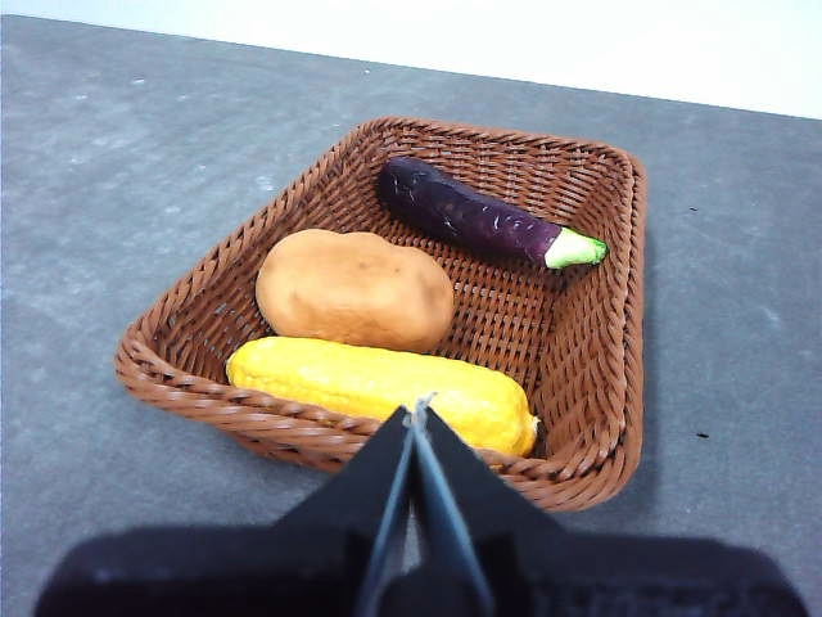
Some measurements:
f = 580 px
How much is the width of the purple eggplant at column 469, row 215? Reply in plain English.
My estimate is 1.4 inches.
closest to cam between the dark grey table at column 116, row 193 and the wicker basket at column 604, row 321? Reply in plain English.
It looks like the wicker basket is nearer.
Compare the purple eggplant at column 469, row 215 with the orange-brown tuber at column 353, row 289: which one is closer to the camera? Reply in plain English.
Looks like the orange-brown tuber.
